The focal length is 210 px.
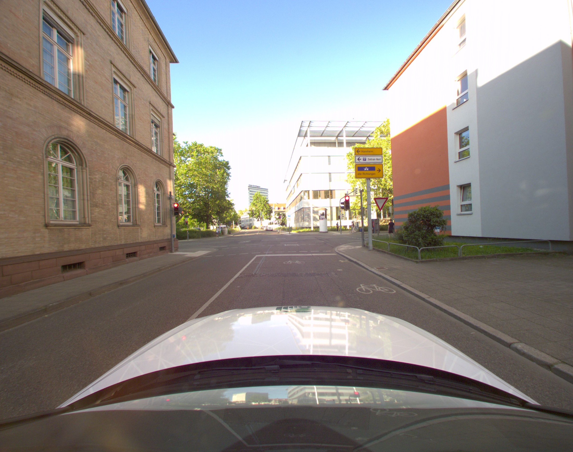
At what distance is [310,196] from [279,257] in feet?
111

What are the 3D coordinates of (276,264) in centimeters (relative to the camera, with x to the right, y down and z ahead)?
(-57, 157, 867)

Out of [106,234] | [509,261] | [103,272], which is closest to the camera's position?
[509,261]

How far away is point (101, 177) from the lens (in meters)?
8.57

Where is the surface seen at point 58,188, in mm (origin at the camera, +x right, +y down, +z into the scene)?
(-7639, -1179, 7052)

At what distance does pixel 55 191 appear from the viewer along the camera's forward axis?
700 cm

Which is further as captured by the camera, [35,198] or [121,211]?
[121,211]

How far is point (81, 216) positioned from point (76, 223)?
27 centimetres

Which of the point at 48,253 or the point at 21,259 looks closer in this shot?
the point at 21,259

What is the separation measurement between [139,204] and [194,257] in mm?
3815

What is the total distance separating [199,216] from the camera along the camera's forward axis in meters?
44.9

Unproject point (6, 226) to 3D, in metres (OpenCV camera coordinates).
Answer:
(-7.14, 0.05, 5.40)

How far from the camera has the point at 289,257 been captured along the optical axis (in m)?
10.2

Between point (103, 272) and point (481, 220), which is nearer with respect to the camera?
point (103, 272)

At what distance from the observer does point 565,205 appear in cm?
724

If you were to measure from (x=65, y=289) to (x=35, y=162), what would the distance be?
3.70 metres

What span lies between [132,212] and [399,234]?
13.7 meters

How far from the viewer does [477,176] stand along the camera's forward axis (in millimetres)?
10241

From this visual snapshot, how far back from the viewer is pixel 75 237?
24.0ft

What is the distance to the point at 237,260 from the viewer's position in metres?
10.1

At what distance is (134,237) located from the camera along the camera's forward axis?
1048 cm

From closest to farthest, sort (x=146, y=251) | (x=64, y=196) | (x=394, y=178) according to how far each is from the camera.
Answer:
1. (x=64, y=196)
2. (x=146, y=251)
3. (x=394, y=178)

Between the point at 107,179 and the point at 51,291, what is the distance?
502 centimetres
